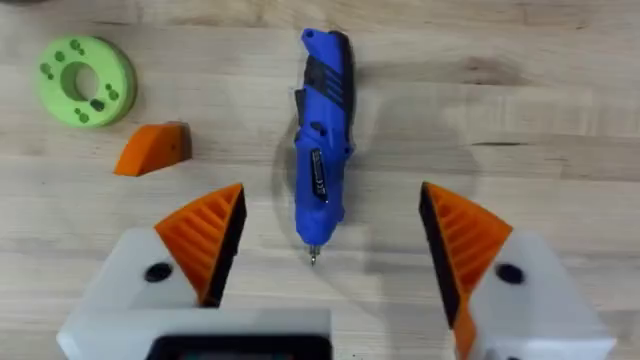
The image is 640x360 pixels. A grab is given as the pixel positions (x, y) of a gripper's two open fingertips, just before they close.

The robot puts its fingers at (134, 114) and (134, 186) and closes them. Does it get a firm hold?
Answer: Yes

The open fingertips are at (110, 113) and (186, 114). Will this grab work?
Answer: No

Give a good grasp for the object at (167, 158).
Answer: [[111, 126], [174, 182]]

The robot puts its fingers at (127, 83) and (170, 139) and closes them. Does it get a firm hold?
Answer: No

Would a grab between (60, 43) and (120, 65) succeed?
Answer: No

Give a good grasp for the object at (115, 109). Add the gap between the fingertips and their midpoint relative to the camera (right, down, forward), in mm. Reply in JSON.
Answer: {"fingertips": [[91, 81], [92, 27]], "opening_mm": 52, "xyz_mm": [-230, -119, 362]}

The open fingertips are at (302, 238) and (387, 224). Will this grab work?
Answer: No

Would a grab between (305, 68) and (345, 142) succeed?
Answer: No

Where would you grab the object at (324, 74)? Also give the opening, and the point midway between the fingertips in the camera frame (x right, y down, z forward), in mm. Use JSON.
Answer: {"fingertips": [[285, 140], [363, 139]], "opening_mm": 77, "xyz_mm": [0, -34, 362]}

